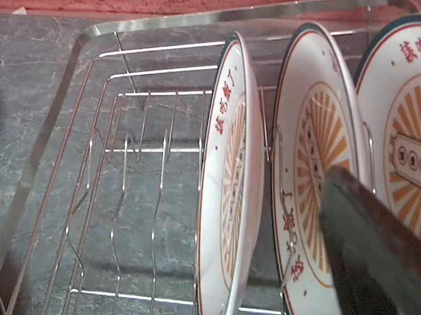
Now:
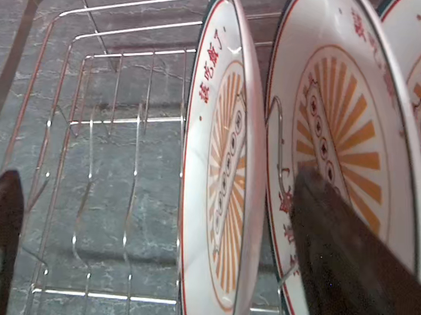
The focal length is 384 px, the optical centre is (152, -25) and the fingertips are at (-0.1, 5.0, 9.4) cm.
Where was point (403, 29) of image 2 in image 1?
[381, 73]
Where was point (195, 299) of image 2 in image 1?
[209, 299]
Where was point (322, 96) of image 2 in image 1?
[314, 125]
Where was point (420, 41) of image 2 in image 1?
[395, 83]
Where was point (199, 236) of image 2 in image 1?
[213, 248]
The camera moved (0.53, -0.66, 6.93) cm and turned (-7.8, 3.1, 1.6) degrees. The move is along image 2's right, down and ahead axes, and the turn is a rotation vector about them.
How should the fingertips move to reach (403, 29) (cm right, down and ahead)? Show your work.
Match in image 1: (381, 73)
Lens distortion: small
Without the rotation = (381, 73) rotated by (7.8, -3.1, -1.6) degrees = (351, 11)
Shift in x = 351 - 403 = -52 px
Pixels from centre = 351 - 152 = 199 px
Depth = (focal length · move right - pixels from centre · move ahead) / shift = (384 · 0.53 - 199 · 6.93) / (-52) = (203.52 - 1379.07) / (-52) = -1175.55 / (-52) = 22.6 cm
Right of the camera ≈ 14.8 cm
Down from the camera ≈ 3.0 cm
From the fingertips = (right, down, depth) - fingertips = (14.8, 3.0, 22.6) - (-0.1, 5.0, 9.4) = (14.9, -2.0, 13.2) cm
Between the fingers? no
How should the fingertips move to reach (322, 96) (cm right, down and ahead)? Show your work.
Match in image 1: (314, 125)
Lens distortion: small
Without the rotation = (314, 125) rotated by (7.8, -3.1, -1.6) degrees = (287, 61)
Shift in x = 287 - 322 = -35 px
Pixels from centre = 287 - 152 = 135 px
Depth = (focal length · move right - pixels from centre · move ahead) / shift = (384 · 0.53 - 135 · 6.93) / (-35) = (203.52 - 935.55) / (-35) = -732.03 / (-35) = 20.9 cm
Right of the camera ≈ 9.3 cm
Down from the camera ≈ 6.2 cm
From the fingertips = (right, down, depth) - fingertips = (9.3, 6.2, 20.9) - (-0.1, 5.0, 9.4) = (9.4, 1.2, 11.5) cm
Between the fingers? no
